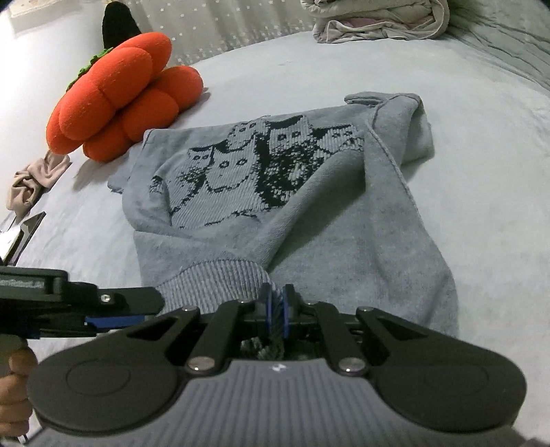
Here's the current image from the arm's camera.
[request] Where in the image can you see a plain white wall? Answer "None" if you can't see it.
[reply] None
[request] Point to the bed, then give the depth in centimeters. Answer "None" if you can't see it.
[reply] 464,144, 20 centimetres
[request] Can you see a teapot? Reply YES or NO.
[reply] NO
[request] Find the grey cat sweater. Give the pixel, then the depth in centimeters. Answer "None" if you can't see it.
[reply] 275,193, 22 centimetres
